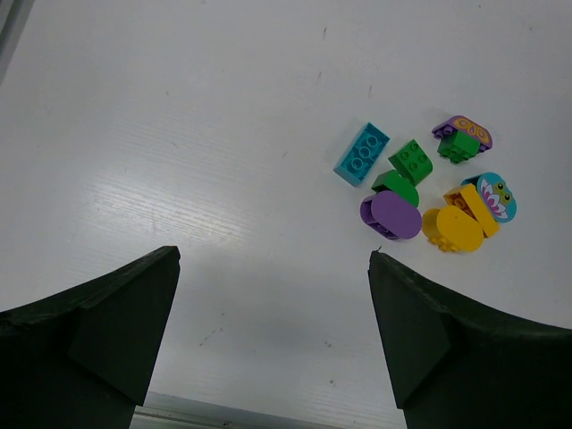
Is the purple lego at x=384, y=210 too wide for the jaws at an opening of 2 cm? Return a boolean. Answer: True
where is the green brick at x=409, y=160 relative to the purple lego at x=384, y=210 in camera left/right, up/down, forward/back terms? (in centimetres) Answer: 3.6 cm to the right, 5.7 cm up and 2.5 cm forward.
